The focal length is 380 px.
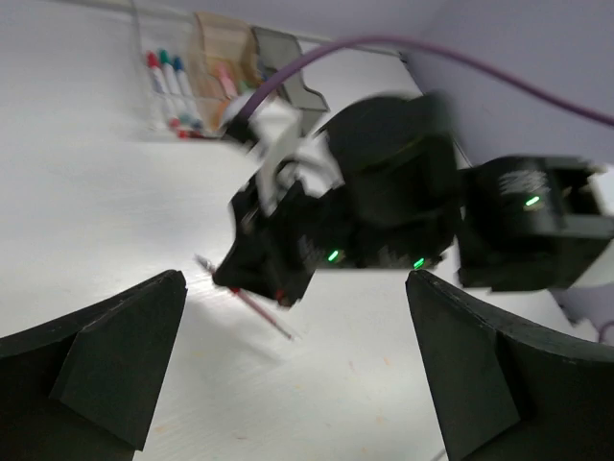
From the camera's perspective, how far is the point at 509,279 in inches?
8.41

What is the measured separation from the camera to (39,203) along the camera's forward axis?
352 mm

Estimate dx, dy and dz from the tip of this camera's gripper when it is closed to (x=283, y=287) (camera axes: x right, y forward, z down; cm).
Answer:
(-1.4, 13.5, 2.3)

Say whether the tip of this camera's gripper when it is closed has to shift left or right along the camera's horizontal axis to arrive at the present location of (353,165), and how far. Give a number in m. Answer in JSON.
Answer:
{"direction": "right", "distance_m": 0.028}

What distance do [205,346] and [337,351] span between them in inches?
6.04

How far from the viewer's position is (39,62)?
1.374 feet

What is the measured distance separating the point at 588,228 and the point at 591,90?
0.647m

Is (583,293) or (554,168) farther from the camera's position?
(583,293)

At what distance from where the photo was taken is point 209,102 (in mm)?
453

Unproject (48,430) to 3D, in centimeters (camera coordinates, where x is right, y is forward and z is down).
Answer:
(-5.2, 7.4, 3.9)

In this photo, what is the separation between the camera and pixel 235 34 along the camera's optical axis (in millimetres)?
542

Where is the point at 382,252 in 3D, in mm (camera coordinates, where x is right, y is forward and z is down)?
(48, 247, 11)

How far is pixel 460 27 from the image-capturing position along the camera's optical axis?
83.1 cm

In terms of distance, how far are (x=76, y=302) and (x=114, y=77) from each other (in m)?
0.288

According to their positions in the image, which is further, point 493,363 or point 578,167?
point 578,167

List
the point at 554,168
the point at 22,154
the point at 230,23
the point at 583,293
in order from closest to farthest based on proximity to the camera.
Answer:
the point at 554,168, the point at 22,154, the point at 230,23, the point at 583,293

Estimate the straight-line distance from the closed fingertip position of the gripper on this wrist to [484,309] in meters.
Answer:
0.073

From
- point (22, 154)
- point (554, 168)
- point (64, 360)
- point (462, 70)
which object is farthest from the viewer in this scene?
point (462, 70)

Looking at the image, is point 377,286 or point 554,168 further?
point 377,286

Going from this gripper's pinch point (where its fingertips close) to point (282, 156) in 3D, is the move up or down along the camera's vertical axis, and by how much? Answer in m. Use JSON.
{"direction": "up", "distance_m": 0.070}

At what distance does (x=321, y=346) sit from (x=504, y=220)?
0.275m

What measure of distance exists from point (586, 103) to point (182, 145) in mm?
711

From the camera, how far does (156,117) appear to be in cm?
46.3

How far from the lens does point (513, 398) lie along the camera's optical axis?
7.4 centimetres

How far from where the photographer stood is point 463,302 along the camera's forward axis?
0.104m

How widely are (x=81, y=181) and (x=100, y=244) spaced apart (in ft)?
0.242

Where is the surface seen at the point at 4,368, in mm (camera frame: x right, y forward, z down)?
(-52, 63, 22)
